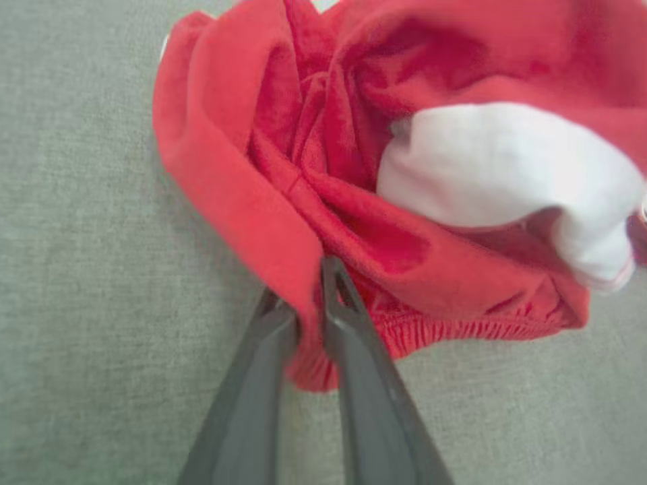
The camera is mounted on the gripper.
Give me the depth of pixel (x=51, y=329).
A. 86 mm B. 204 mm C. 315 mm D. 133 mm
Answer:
A
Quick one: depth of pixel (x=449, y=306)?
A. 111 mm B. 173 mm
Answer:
A
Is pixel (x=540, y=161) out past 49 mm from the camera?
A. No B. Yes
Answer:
B
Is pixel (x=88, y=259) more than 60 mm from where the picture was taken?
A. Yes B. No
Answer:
A
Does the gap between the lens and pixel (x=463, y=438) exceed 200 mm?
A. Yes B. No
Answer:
B
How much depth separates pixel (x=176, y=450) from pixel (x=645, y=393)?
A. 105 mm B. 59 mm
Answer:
A
